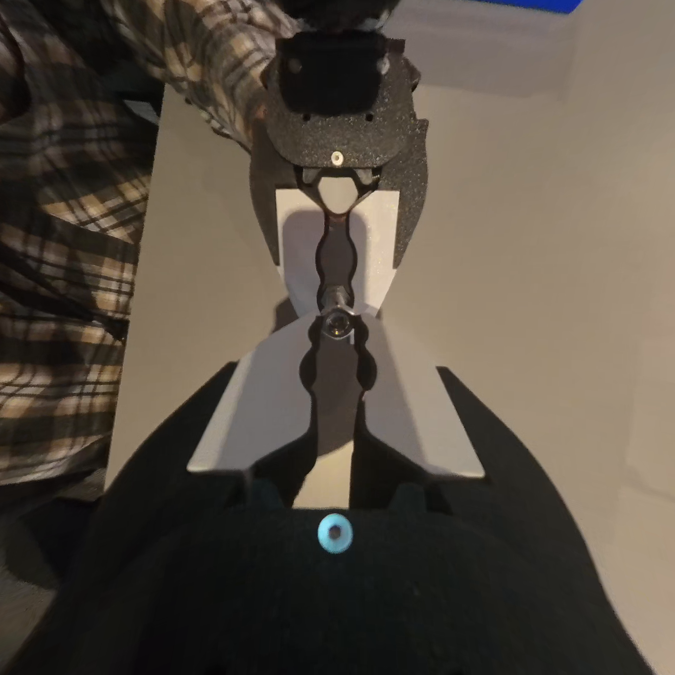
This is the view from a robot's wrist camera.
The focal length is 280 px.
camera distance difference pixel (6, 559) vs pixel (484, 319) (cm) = 5.2
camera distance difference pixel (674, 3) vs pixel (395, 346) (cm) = 16.9
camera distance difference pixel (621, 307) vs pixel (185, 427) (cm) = 19.8
